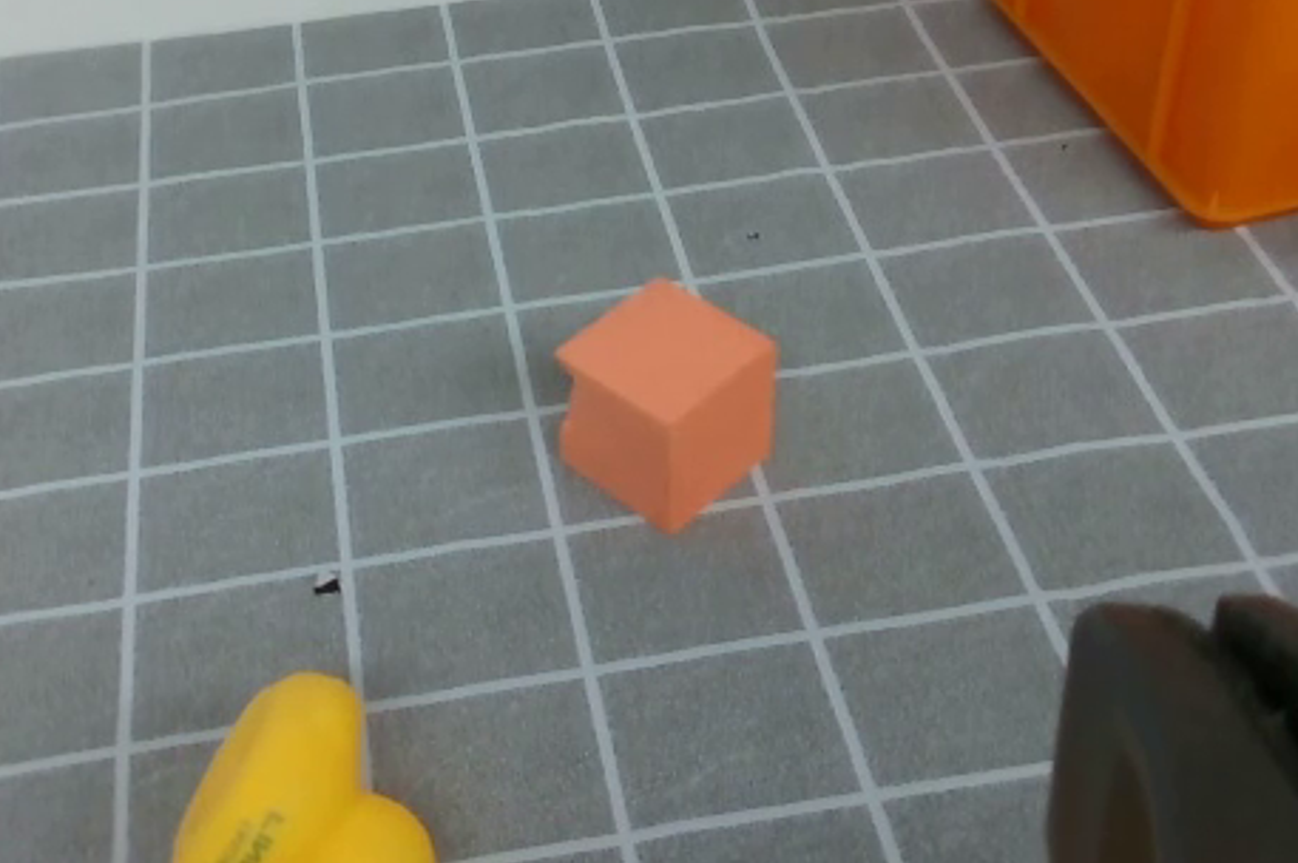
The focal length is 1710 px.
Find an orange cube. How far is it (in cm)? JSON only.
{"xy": [668, 401], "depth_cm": 37.6}
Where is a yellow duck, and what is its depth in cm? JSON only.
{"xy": [299, 833], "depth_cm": 30.6}
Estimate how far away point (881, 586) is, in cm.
38.1
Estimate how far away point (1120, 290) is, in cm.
45.0
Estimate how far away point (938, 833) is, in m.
0.335
